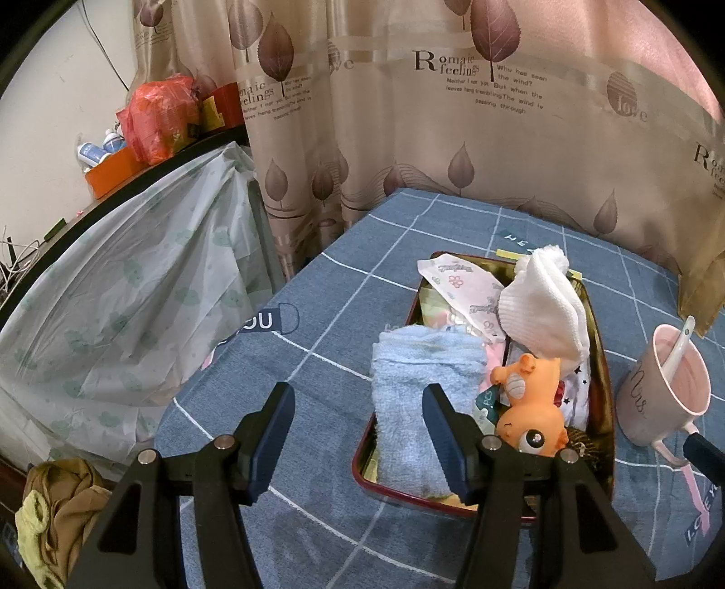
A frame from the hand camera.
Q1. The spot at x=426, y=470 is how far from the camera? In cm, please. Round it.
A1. 14 cm

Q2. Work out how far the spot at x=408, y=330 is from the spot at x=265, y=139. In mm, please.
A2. 497 mm

